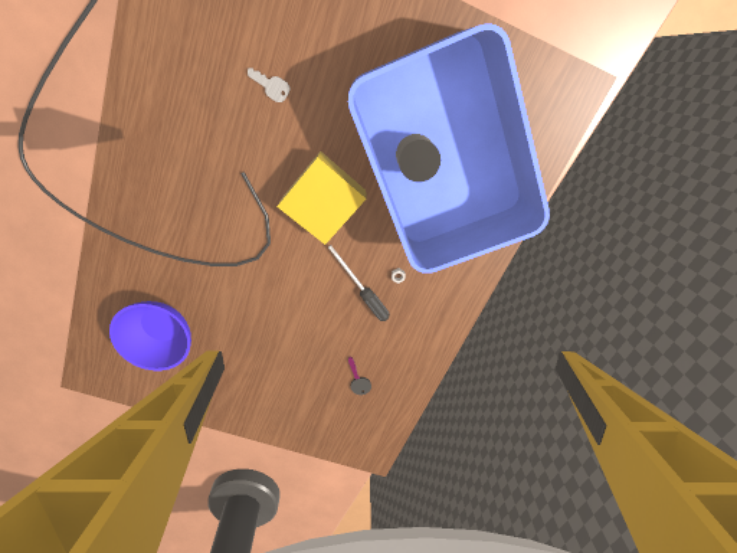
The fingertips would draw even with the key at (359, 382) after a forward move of 29.6 cm.
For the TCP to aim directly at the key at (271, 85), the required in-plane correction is 9.1 cm left and 5.4 cm up.
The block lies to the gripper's left.
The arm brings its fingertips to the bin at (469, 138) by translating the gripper 8.3 cm right, 1.0 cm up and 30.9 cm forward.
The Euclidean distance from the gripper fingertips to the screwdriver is 32.3 cm.
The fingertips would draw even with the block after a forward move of 27.6 cm.
